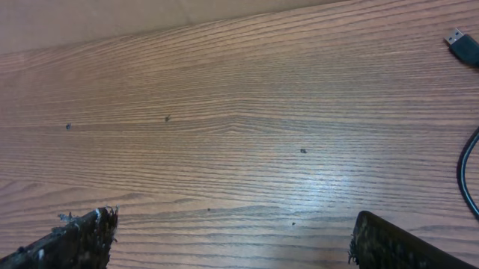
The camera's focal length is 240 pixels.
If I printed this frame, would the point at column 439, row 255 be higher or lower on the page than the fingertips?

Lower

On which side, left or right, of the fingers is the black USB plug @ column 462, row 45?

Right

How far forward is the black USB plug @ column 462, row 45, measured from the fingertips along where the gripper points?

18.4 centimetres

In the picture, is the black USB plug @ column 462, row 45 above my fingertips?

Yes

